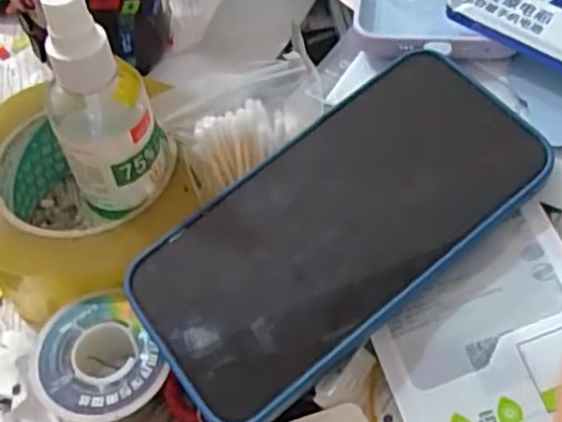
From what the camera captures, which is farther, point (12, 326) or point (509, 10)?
point (12, 326)

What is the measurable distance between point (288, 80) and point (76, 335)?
14.1 centimetres

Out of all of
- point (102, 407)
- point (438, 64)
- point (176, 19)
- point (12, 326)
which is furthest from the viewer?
point (176, 19)

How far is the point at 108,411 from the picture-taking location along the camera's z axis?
26.0cm

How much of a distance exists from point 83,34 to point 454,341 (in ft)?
0.569

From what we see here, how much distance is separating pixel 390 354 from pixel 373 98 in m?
0.104

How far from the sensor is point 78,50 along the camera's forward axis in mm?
246

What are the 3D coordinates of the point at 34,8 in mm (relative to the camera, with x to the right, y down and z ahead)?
(-128, -105, 356)

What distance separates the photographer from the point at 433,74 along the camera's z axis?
28.8cm

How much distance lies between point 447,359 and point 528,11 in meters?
0.150

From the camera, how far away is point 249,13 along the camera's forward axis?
1.354 ft

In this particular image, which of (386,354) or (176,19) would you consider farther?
(176,19)

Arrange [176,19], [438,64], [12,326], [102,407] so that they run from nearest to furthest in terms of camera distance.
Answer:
[102,407] < [438,64] < [12,326] < [176,19]

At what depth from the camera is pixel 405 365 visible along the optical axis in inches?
10.24

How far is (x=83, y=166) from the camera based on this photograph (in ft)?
0.928

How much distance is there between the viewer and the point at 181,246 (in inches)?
10.94

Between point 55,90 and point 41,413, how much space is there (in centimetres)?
12.9

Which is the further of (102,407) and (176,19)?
(176,19)

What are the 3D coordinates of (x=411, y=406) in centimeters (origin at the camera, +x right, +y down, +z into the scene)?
(4.8, 7.1, 25.8)

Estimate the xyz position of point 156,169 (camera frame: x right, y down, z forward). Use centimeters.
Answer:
(-5.4, -1.8, 30.1)

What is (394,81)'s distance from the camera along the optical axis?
0.950 ft

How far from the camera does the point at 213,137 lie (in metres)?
0.301

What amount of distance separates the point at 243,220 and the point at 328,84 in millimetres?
80
